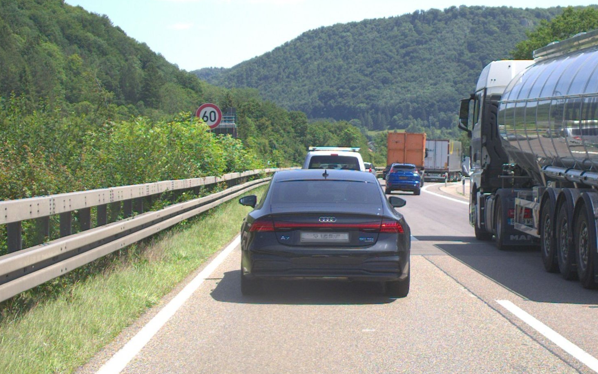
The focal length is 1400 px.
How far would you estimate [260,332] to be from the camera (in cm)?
1224

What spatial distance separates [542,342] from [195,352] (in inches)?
115

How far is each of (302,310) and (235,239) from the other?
462 inches

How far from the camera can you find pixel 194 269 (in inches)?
729

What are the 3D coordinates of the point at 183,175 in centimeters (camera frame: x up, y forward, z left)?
(23, 2778, 229)

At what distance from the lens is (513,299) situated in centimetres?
1530

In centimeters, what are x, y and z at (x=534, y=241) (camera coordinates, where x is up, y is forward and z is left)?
(-92, 2367, -400)

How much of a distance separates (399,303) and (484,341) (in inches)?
121

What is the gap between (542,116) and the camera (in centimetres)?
2208

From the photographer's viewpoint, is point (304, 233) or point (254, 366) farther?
point (304, 233)

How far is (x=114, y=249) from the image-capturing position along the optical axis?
1521 centimetres

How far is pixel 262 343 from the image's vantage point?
11.7 meters

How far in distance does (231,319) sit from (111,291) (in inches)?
51.7

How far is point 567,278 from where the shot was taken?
18.4 meters

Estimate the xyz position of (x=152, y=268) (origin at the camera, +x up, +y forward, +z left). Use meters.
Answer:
(-1.00, 17.33, 1.81)

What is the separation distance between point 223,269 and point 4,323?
8537mm

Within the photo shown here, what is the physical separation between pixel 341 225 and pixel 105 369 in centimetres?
480

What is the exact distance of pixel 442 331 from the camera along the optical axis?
1237 centimetres

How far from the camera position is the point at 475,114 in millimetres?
28735

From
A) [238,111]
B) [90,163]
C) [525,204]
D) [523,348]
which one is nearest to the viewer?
[523,348]

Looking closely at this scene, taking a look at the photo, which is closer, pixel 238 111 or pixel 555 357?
pixel 555 357

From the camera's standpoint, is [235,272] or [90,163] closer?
[235,272]

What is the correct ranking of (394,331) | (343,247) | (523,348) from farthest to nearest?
(343,247) → (394,331) → (523,348)
